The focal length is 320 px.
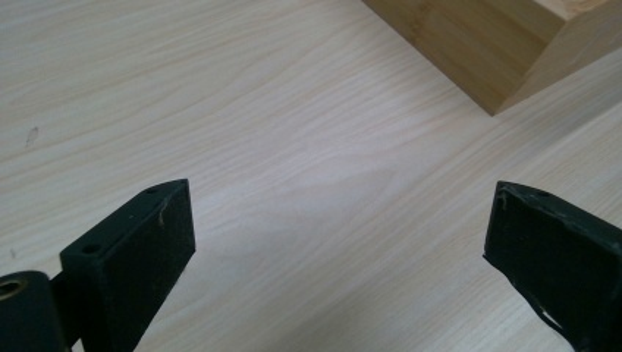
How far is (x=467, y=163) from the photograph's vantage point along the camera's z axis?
0.205 metres

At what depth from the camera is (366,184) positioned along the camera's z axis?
7.72 inches

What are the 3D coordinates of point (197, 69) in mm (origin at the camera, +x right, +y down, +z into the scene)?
(-87, -82, 243)

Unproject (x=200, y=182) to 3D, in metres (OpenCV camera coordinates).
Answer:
(-0.068, 0.004, 0.194)

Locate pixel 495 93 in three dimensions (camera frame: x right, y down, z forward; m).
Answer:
(0.121, -0.055, 0.208)

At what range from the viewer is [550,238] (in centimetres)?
7.2

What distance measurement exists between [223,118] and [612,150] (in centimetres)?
26.4

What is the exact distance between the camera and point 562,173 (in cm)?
20.2

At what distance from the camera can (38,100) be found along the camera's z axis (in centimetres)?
22.5

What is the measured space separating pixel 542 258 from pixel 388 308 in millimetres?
99

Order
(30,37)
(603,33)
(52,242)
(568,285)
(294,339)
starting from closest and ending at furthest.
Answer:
1. (568,285)
2. (294,339)
3. (52,242)
4. (603,33)
5. (30,37)

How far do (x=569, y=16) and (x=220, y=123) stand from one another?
0.207 metres

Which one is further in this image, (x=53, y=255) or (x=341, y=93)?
(x=341, y=93)

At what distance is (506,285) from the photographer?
167mm

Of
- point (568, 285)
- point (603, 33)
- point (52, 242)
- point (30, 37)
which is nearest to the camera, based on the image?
point (568, 285)

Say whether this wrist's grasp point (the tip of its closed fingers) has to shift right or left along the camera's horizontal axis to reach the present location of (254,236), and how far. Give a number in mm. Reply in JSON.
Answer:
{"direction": "left", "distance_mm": 41}

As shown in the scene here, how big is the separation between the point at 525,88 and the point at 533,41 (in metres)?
0.046

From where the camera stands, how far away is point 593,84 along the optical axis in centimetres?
24.4

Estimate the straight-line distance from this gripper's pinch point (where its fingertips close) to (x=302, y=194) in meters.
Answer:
0.079

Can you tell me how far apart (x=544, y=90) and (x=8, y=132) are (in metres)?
0.381

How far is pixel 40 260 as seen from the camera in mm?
169

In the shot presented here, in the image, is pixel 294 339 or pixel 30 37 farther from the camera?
pixel 30 37

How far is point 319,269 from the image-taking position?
17.0 cm

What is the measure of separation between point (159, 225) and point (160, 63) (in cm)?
21.4

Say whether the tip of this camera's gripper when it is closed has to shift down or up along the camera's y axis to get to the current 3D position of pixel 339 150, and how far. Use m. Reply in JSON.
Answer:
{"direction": "up", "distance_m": 0.024}

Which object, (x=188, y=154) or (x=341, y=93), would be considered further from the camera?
(x=341, y=93)

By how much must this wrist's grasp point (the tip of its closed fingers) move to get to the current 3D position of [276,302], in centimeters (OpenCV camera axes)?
(-2.7, 5.7, 4.7)
